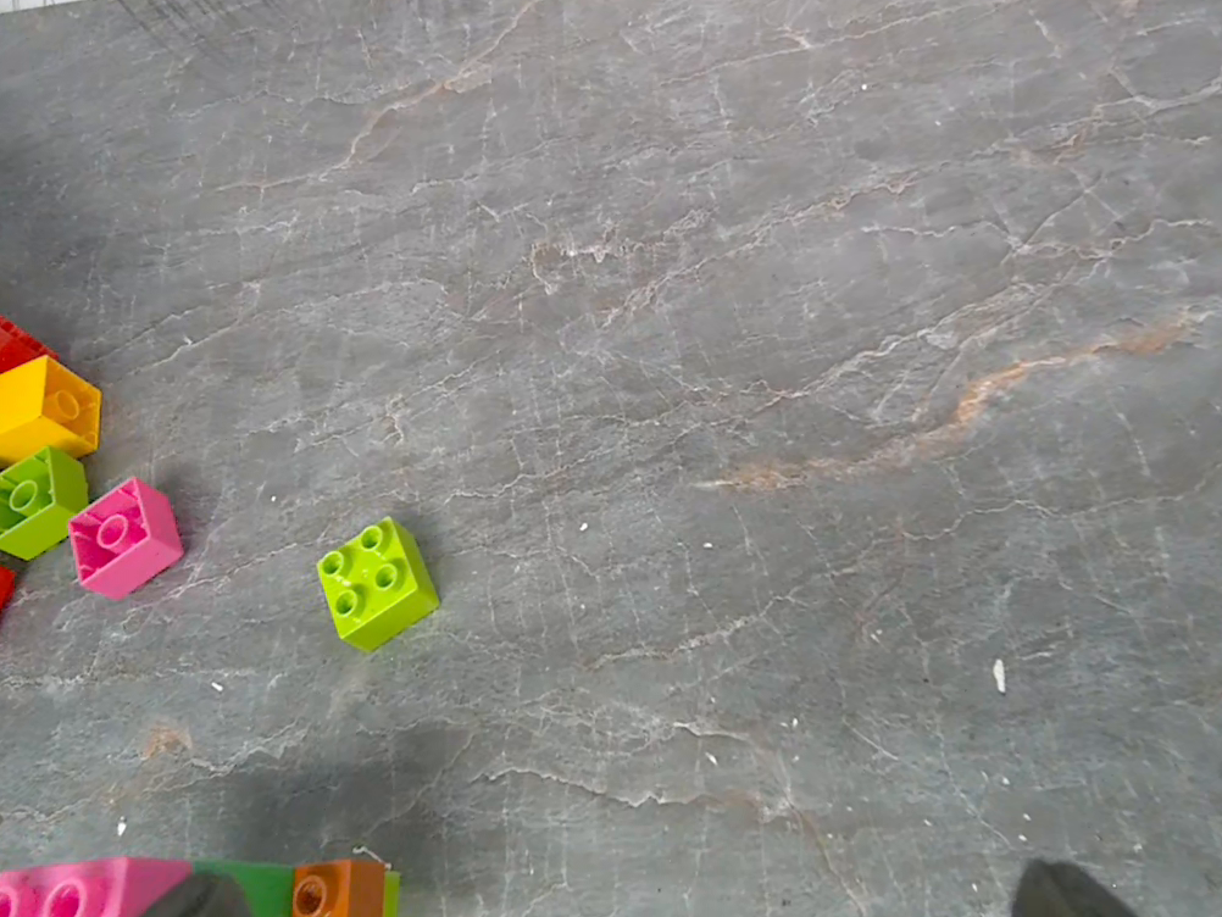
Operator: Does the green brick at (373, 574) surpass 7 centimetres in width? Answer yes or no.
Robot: No.
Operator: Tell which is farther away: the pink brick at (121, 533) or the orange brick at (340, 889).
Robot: The pink brick.
